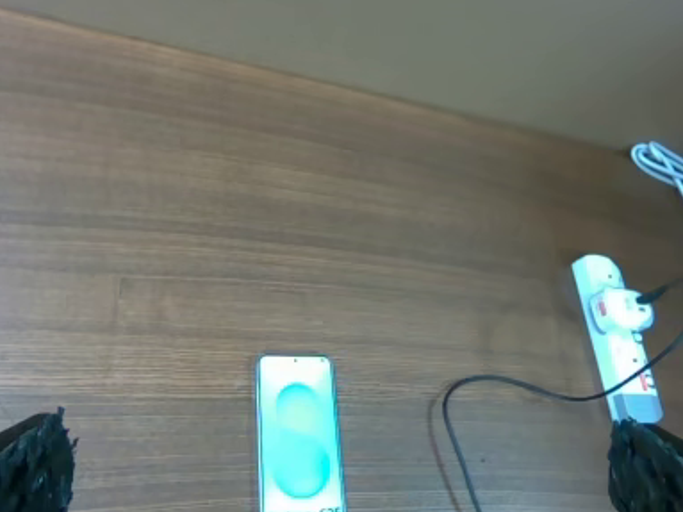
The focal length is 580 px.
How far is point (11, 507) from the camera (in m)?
0.080
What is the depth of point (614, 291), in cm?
66.1
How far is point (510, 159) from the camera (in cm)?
78.8
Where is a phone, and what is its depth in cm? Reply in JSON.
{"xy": [298, 421], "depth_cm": 49.7}
